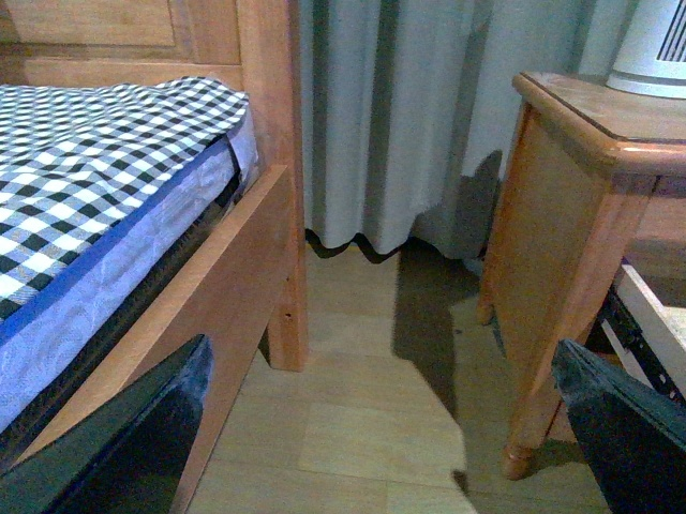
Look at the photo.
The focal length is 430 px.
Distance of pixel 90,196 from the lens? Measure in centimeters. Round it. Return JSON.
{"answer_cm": 26}

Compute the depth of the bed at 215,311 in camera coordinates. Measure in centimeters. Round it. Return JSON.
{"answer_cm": 35}

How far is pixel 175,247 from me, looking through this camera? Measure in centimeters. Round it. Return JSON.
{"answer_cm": 34}

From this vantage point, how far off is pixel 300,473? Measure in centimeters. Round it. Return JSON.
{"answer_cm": 61}

